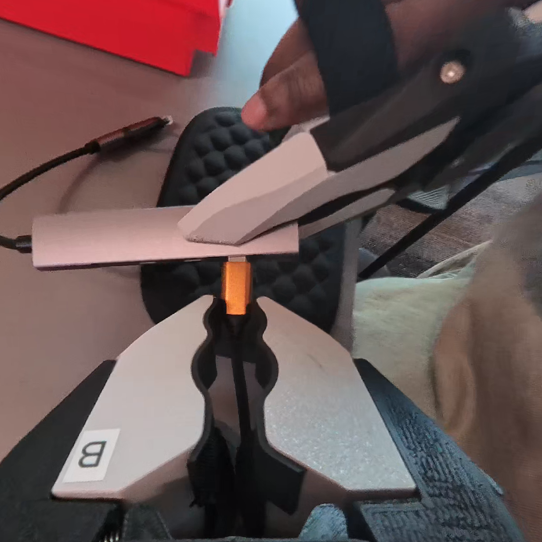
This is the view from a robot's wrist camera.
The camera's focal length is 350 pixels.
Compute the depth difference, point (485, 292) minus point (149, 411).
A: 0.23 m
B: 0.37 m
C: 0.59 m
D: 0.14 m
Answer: D: 0.14 m
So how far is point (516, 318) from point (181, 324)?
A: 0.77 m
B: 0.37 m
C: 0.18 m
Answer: C: 0.18 m
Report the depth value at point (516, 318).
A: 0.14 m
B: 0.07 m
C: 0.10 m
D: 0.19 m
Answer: D: 0.19 m
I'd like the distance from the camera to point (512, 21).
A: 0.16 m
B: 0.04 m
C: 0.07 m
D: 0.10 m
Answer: D: 0.10 m
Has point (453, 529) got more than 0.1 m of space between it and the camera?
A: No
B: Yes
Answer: A: No
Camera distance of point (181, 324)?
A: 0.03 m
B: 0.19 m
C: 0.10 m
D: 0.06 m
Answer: C: 0.10 m
